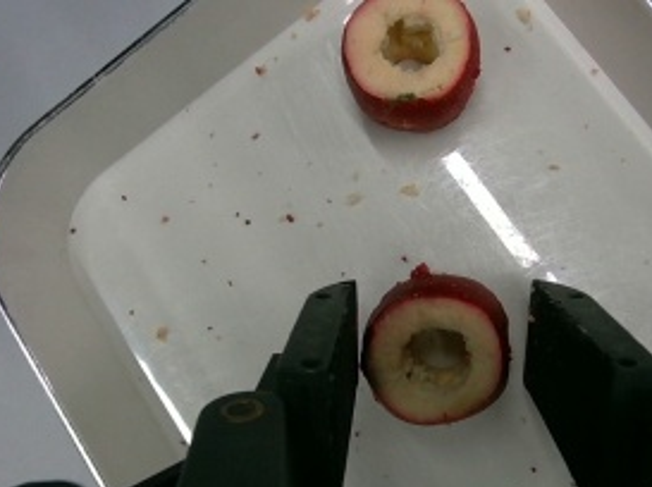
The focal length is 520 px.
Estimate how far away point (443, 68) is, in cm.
10.4
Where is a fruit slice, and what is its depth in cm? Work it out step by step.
Location: (411, 39)
Edges: (345, 65), (478, 65)
Size in pixels = 478 - 345 = 133 px
Real size: about 2.7 cm
Depth = focal length * real size / size in pixels = 520 * 2.7 / 133 = 10.6 cm
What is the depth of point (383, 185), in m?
0.12
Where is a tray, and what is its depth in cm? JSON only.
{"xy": [206, 192], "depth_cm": 12.9}
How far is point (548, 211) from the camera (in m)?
0.12
